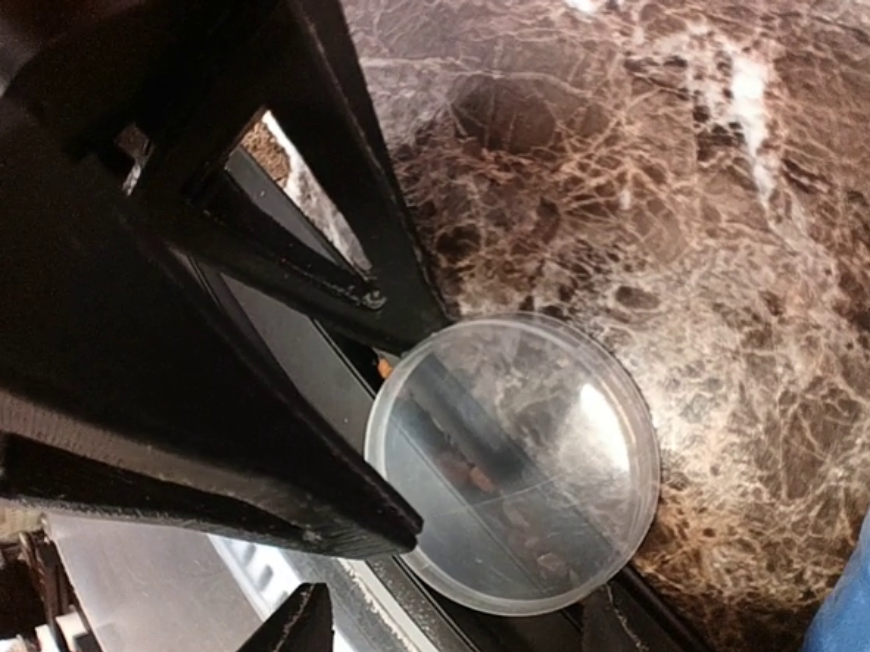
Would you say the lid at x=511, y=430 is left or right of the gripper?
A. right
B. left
A
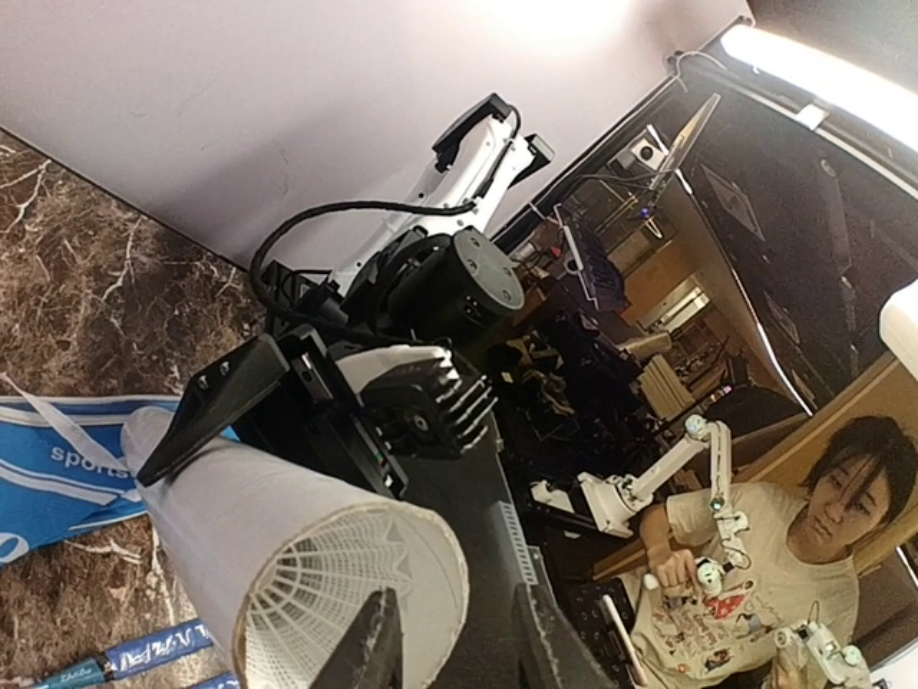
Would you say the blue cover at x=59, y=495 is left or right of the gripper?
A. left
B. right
A
